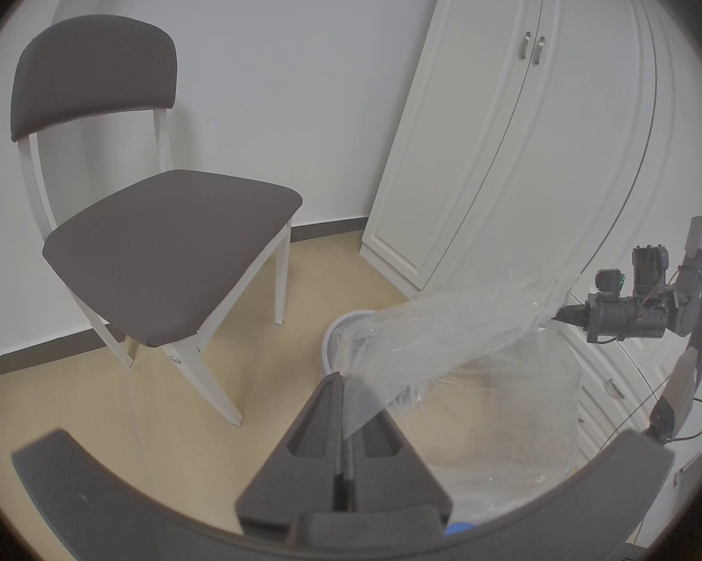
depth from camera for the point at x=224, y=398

Looks like 29.4 cm.

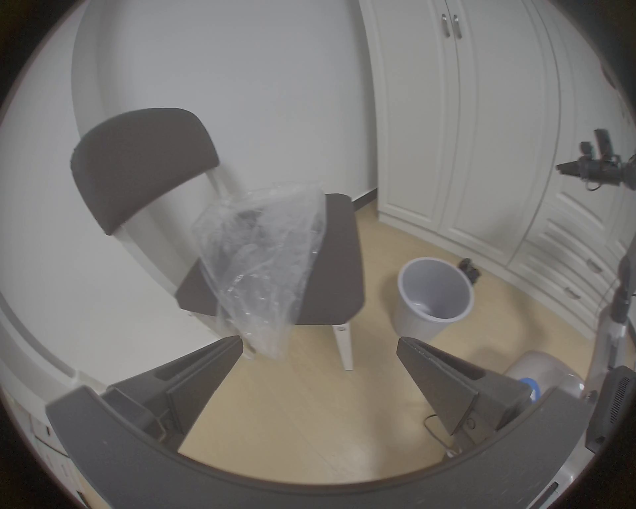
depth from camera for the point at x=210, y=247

Looks like 24.6 cm.

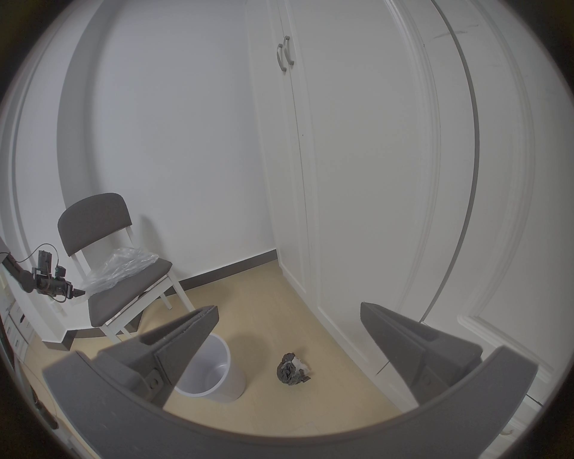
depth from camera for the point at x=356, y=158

Looks like 25.9 cm.

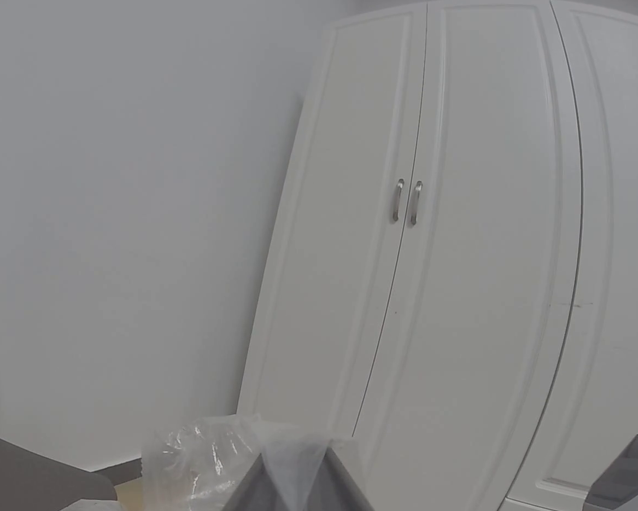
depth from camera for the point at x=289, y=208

Looks like 86.5 cm.

